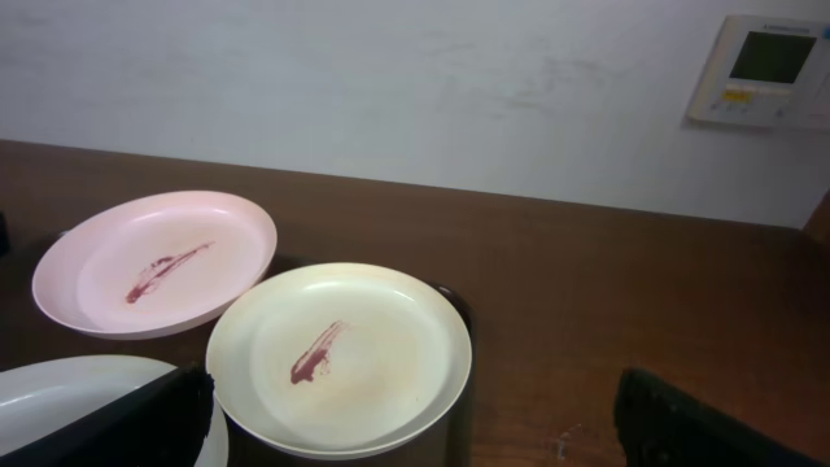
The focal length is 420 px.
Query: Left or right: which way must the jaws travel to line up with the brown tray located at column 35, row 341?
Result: Left.
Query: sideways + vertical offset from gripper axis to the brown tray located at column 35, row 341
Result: Left: 10.8 in, down: 5.0 in.
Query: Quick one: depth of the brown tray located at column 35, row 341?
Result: About 11.9 in.
